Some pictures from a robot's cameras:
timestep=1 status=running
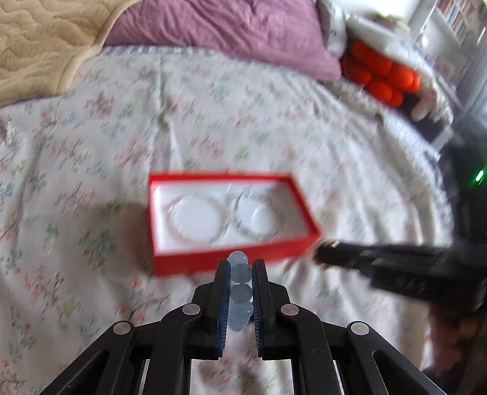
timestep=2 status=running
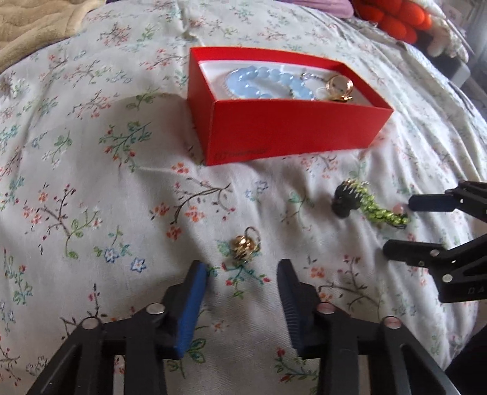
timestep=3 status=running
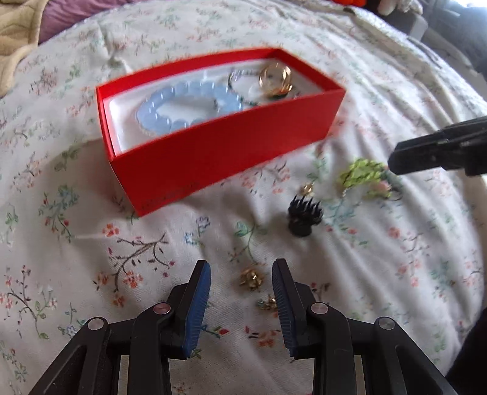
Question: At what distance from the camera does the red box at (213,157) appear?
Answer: 13.2 centimeters.

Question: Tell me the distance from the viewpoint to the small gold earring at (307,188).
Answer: 16.1 centimeters.

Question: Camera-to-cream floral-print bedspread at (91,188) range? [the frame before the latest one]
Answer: 12.6 centimeters.

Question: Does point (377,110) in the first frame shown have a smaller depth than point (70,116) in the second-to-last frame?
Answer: No.

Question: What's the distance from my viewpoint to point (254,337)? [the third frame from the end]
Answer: 19.4 centimeters.

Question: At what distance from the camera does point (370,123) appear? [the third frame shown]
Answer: 21.1 centimeters.

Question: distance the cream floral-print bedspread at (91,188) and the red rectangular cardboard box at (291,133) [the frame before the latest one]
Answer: 15.2 centimeters.

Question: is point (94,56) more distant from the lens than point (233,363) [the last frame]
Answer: Yes.

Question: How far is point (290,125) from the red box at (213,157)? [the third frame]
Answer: 6.1 centimeters.

